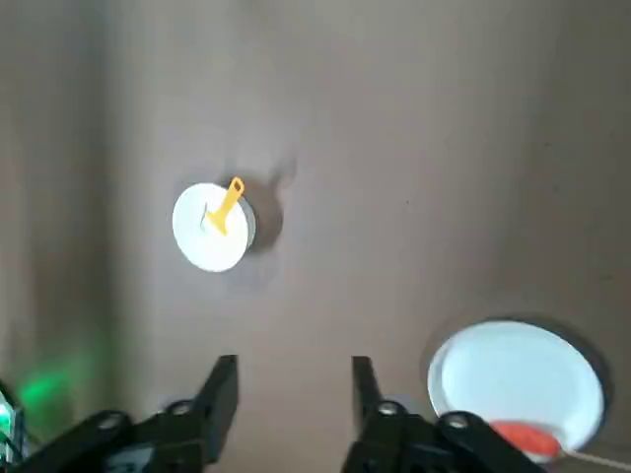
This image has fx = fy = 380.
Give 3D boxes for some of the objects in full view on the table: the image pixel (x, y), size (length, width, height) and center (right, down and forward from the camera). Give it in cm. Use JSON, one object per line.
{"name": "white round container", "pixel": [200, 241], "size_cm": [11.9, 11.5, 4.1], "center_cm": [-13.7, -1.6, 53.3]}

